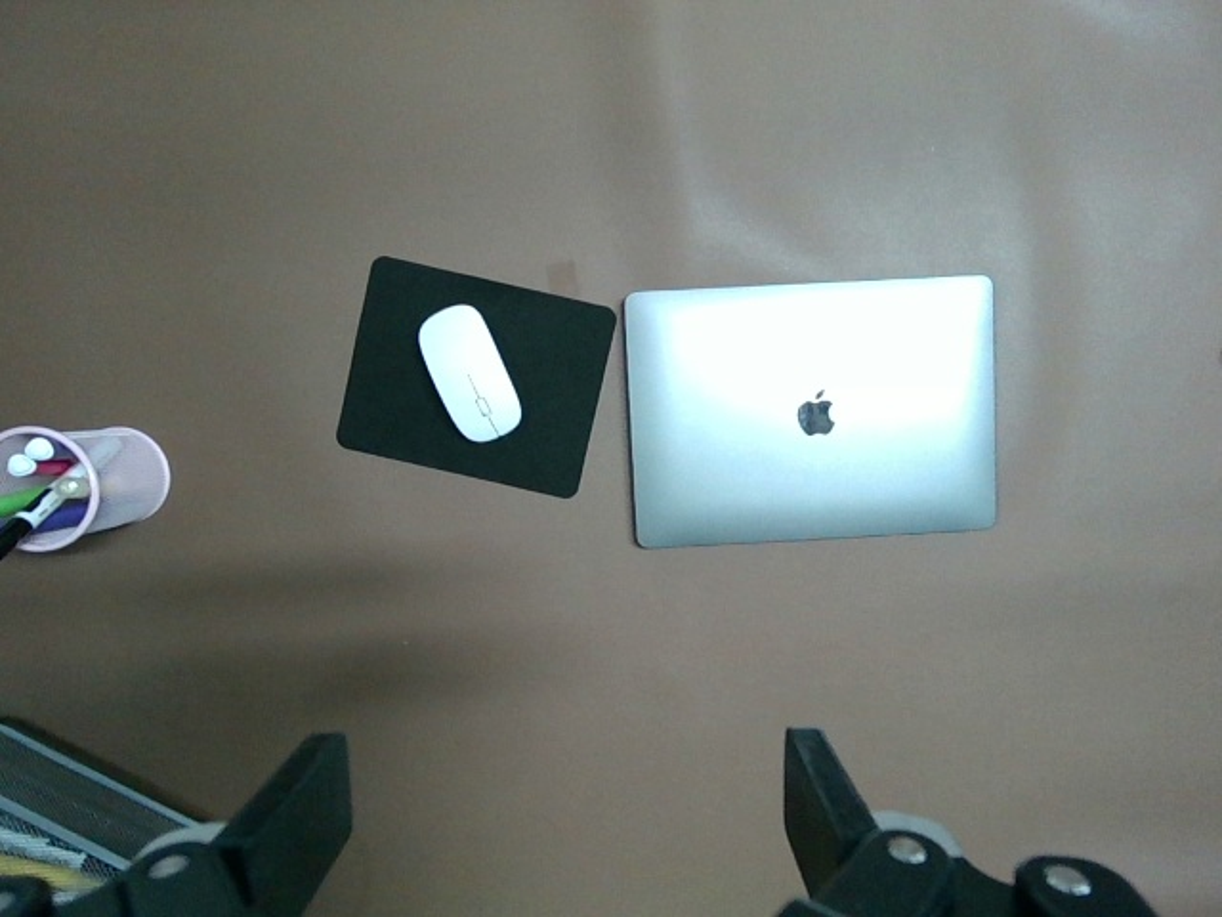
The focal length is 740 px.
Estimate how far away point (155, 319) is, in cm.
61.2
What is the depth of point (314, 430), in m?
0.619
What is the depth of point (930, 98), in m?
0.599
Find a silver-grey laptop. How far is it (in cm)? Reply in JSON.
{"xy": [799, 411], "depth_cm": 61.1}
